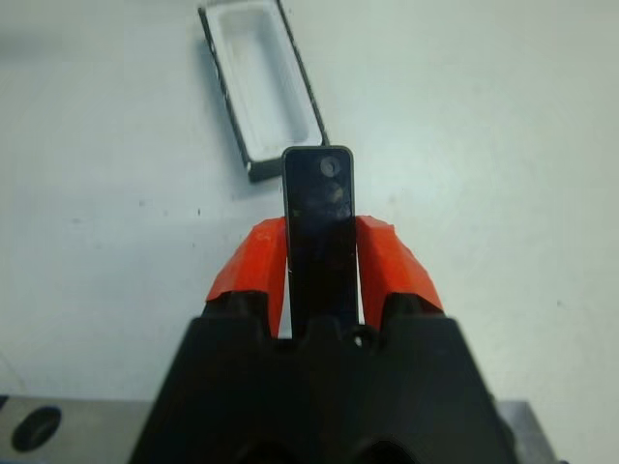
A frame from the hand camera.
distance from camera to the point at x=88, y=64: 0.171 m
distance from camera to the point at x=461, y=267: 0.175 m
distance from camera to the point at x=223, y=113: 0.175 m
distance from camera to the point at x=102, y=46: 0.173 m
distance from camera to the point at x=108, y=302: 0.153 m
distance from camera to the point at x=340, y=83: 0.186 m
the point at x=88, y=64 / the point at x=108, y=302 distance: 0.144 m
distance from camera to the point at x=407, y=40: 0.196 m
